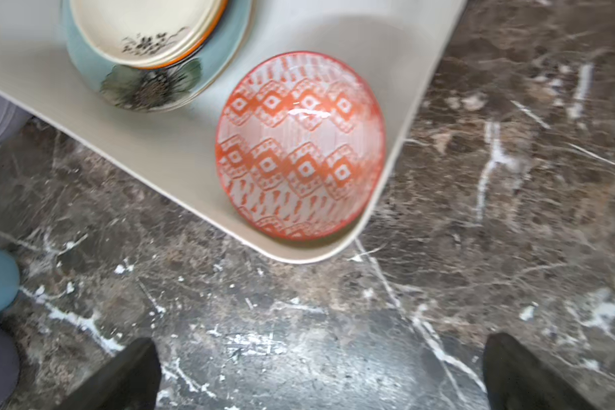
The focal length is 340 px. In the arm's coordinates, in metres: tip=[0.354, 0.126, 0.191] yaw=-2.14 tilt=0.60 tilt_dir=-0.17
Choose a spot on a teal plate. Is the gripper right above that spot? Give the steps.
Teal plate: at (82, 59)
Spot straight below the gripper: (376, 247)
Gap right in the picture: about -0.263 m
Gap up in the picture: about 0.156 m
Picture right, in the arm's axes = (cos(yaw), sin(yaw)) = (cos(-2.14), sin(-2.14)) = (-0.539, -0.842)
Picture up, in the arm's axes = (-sin(yaw), cos(yaw)) = (0.842, -0.539)
Move = gap right * picture right + gap up * picture up = -0.263 * (-0.539, -0.842) + 0.156 * (0.842, -0.539) = (0.273, 0.137) m
Goal = tip + move = (0.354, 0.126) + (0.273, 0.137) = (0.627, 0.263) m
Distance to move = sqrt(0.273^2 + 0.137^2) = 0.305 m
Lined up (within 0.02 m)? 0.305 >= 0.02, so no
